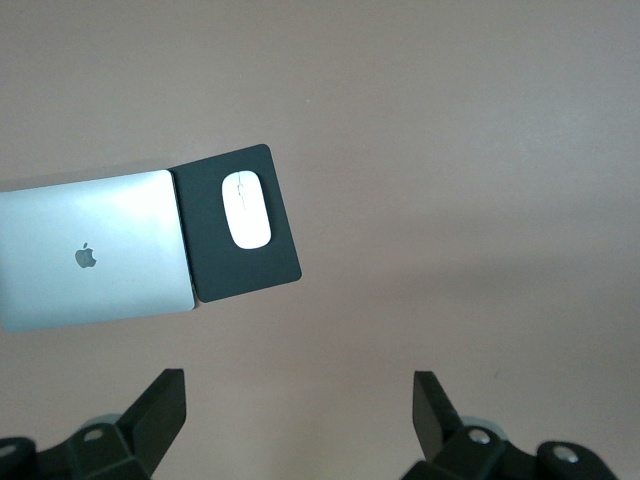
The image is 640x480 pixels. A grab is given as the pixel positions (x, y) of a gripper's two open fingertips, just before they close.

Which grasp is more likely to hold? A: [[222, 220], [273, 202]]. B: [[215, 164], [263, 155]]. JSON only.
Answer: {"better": "A", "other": "misses"}

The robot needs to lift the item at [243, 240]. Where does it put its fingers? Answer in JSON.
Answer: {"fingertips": [[221, 215], [272, 204]]}

